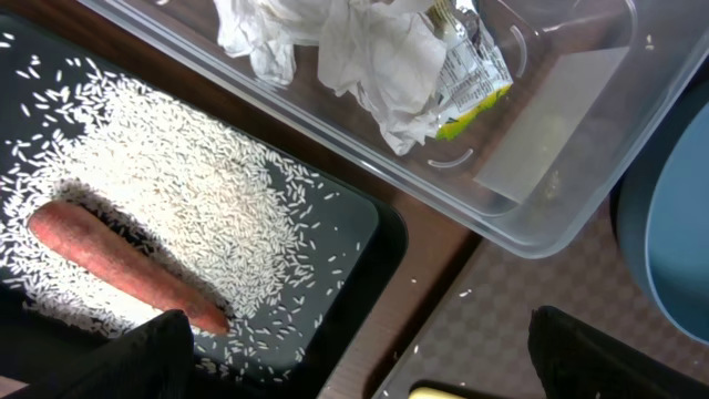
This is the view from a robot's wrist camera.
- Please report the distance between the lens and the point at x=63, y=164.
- 210 millimetres
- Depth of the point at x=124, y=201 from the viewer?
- 219 millimetres
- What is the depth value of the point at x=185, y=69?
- 210 millimetres
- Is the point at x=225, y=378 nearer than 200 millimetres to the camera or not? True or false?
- false
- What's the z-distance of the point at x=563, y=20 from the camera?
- 225 millimetres
